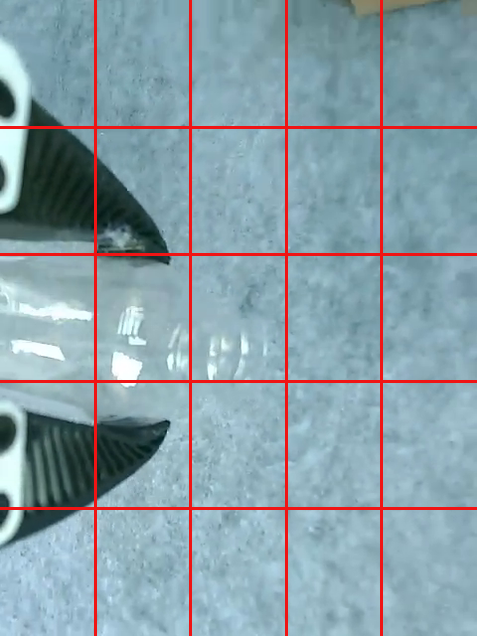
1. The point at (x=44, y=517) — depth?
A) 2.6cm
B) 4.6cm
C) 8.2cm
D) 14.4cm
C)
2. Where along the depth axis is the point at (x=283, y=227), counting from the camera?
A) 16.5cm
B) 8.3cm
A)
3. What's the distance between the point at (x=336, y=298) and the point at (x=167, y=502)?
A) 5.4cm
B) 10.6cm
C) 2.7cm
B)
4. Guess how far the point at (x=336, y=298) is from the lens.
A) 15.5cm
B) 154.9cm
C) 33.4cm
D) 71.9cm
A)
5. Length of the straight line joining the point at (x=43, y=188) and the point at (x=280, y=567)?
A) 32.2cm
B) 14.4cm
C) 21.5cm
B)
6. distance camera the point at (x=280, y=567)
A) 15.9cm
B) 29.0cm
A)
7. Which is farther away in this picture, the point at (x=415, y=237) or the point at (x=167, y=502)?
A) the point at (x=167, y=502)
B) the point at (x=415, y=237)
A)
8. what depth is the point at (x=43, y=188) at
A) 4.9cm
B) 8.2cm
B)
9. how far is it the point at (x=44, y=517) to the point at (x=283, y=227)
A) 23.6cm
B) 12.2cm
B)
